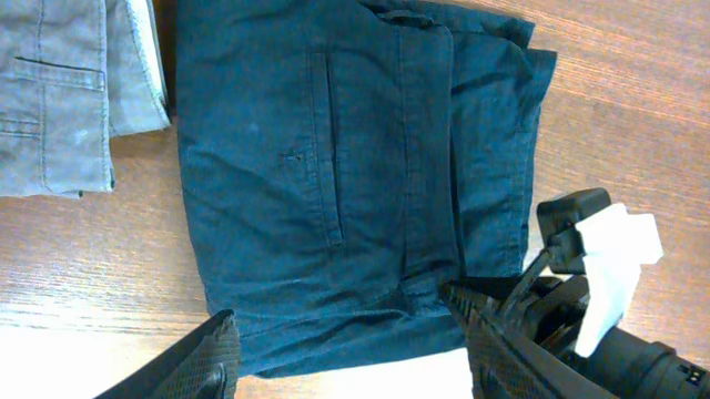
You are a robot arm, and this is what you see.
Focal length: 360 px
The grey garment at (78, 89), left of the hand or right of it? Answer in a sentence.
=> Horizontally, the grey garment at (78, 89) is offset from the gripper to the left.
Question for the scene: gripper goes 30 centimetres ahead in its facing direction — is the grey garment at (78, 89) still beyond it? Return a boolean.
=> false
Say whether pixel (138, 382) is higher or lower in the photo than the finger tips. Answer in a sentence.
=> Pixel (138, 382) is lower in the photo.
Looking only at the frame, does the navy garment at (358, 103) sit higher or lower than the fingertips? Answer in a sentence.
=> In the frame, the navy garment at (358, 103) appears higher than the fingertips.
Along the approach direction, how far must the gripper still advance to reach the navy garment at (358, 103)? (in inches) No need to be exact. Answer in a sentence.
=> The approach-axis offset between the TCP and the navy garment at (358, 103) is 8 inches.
